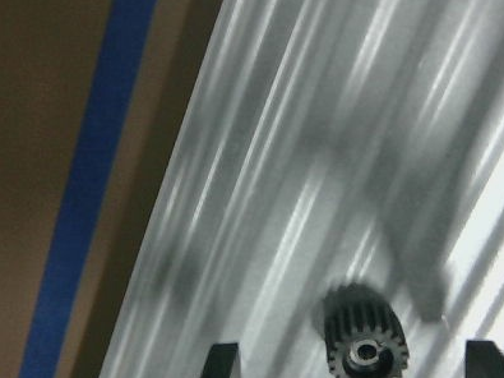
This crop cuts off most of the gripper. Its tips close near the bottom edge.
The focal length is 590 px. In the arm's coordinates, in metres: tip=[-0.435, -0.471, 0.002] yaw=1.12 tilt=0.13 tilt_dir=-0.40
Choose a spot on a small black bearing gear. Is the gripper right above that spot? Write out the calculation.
Small black bearing gear: at (365, 342)
Spot straight below the gripper: (351, 372)
Error right in the picture ≈ 0.004 m
Error up in the picture ≈ 0.010 m
Picture right, in the arm's axes = (cos(yaw), sin(yaw)) = (cos(1.12), sin(1.12)) = (0.436, 0.900)
Picture up, in the arm's axes = (-sin(yaw), cos(yaw)) = (-0.900, 0.436)
Move = error right × picture right + error up × picture up = 0.004 × (0.436, 0.900) + 0.010 × (-0.900, 0.436) = (-0.007, 0.008) m
New position = tip + move = (-0.435, -0.471) + (-0.007, 0.008) = (-0.442, -0.463) m
Length of the move = √((-0.007)² + 0.008²) = 0.011 m
Lined up (within 0.02 m)? 0.011 < 0.02, so yes
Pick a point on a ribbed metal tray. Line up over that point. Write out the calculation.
Ribbed metal tray: at (462, 40)
Spot straight below the gripper: (351, 372)
Error right in the picture ≈ 0.028 m
Error up in the picture ≈ 0.088 m
Picture right, in the arm's axes = (cos(yaw), sin(yaw)) = (cos(1.12), sin(1.12)) = (0.436, 0.900)
Picture up, in the arm's axes = (-sin(yaw), cos(yaw)) = (-0.900, 0.436)
Move = error right × picture right + error up × picture up = 0.028 × (0.436, 0.900) + 0.088 × (-0.900, 0.436) = (-0.067, 0.064) m
New position = tip + move = (-0.435, -0.471) + (-0.067, 0.064) = (-0.502, -0.407) m
Length of the move = √((-0.067)² + 0.064²) = 0.093 m
Lined up to begin with (within 0.02 m)? 0.093 ≥ 0.02, so no
